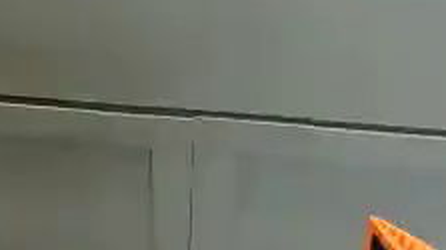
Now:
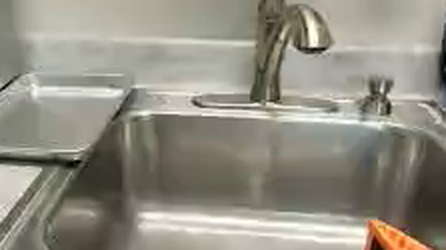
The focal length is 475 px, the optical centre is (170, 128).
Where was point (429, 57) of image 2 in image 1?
out of view
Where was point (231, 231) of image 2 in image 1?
out of view
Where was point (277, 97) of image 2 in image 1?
out of view
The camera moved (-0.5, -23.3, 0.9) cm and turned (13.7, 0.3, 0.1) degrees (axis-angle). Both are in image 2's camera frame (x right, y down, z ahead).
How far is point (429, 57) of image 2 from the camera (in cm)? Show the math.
Same point in image 1: out of view, so can't triangulate
Estimated depth ≈ 80.3 cm
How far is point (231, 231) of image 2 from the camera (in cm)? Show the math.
Same point in image 1: out of view, so can't triangulate
Estimated depth ≈ 77.8 cm
